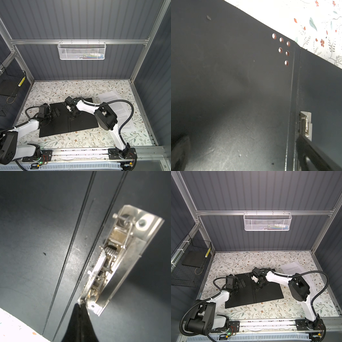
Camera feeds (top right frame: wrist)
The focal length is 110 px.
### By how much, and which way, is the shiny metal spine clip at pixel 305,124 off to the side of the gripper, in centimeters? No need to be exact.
right 10

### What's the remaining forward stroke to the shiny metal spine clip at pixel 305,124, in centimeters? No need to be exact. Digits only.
7

